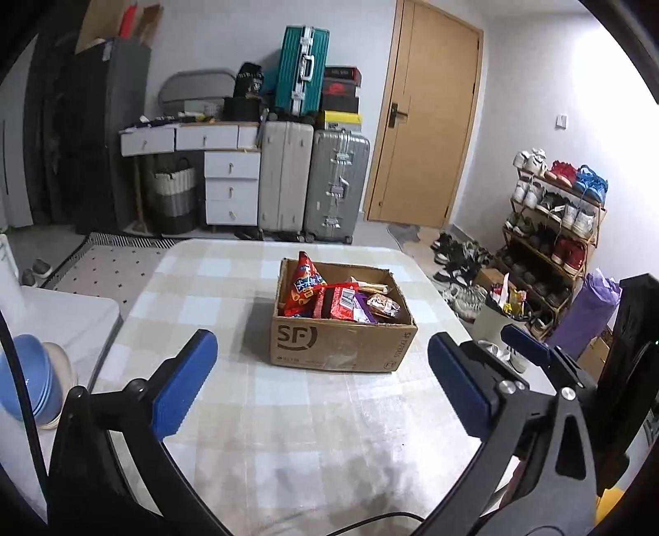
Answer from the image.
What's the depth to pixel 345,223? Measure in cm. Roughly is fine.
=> 188 cm from the camera.
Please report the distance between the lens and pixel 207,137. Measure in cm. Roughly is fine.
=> The depth is 147 cm.
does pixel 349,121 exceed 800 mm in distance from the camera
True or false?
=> True.
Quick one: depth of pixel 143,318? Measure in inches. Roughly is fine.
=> The depth is 18 in.
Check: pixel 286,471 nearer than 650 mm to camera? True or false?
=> True.
